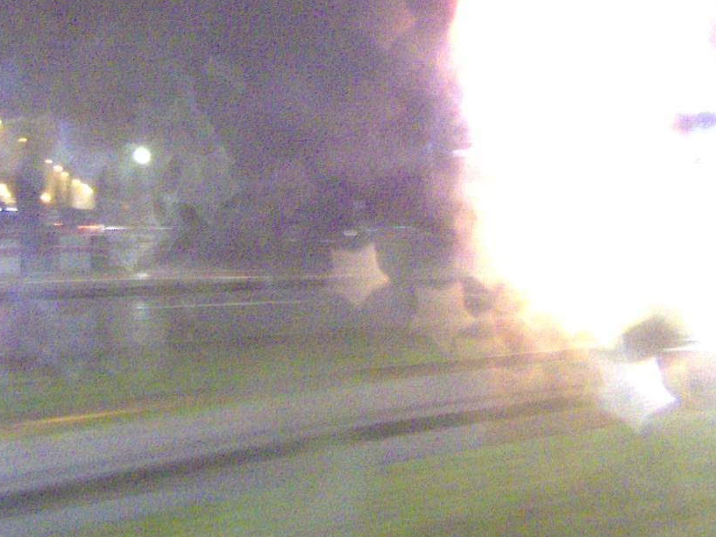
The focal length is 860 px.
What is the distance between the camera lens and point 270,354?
790 centimetres

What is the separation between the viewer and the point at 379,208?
66.4 metres

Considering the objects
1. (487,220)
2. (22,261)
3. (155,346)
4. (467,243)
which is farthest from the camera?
(487,220)

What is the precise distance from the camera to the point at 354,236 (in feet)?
182

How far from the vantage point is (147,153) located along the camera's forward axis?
29936 mm

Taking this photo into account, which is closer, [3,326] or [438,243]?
[3,326]

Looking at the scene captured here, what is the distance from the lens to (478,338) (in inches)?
353

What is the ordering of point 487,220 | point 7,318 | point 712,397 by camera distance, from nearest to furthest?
point 712,397, point 7,318, point 487,220

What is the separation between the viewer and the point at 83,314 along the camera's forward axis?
1047 cm

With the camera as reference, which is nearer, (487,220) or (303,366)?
(303,366)

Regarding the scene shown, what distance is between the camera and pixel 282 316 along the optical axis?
11079 mm

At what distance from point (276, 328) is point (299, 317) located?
2058 millimetres

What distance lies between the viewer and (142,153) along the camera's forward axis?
1174 inches

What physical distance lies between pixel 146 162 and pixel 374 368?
24.0m

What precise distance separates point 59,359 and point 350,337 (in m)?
3.05

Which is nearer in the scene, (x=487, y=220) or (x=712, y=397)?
(x=712, y=397)

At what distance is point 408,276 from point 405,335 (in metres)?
10.6

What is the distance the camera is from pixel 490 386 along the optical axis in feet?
22.7

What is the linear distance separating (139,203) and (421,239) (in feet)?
63.8

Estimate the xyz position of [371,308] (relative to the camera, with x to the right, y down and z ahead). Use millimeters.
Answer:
(135, 530, 12201)

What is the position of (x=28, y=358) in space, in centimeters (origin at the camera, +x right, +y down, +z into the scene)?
(-274, 74, 691)

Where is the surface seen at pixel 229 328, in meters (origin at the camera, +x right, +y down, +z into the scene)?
(-1.32, 0.59, 8.74)

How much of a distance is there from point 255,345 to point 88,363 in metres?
1.76
